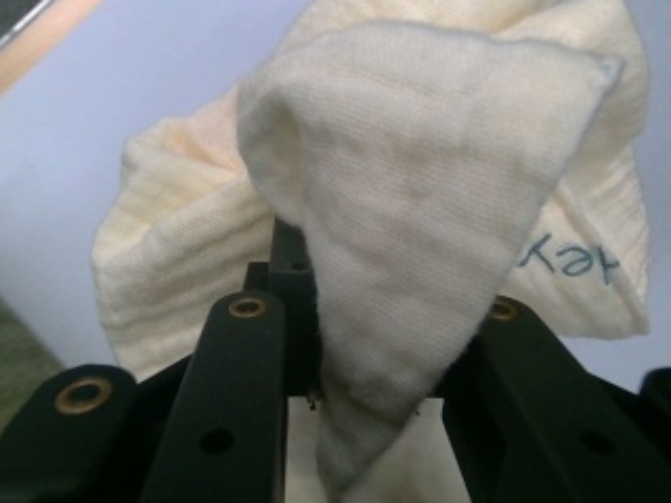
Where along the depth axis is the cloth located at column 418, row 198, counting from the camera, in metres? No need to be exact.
The depth is 0.07 m.
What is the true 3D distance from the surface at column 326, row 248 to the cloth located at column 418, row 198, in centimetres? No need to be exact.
Approximately 2 cm.
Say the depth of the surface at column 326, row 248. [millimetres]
It's roughly 83 mm from the lens.
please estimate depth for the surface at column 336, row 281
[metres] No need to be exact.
Approximately 0.08 m.
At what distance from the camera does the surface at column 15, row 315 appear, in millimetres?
The surface at column 15, row 315 sits about 274 mm away.
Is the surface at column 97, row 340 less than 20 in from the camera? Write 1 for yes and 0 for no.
1
